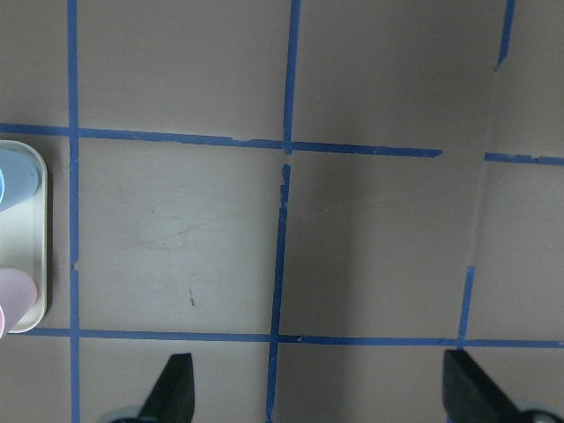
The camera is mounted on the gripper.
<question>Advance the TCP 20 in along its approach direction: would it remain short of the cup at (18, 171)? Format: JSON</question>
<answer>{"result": false}</answer>
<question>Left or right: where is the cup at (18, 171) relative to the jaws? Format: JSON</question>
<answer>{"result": "left"}</answer>
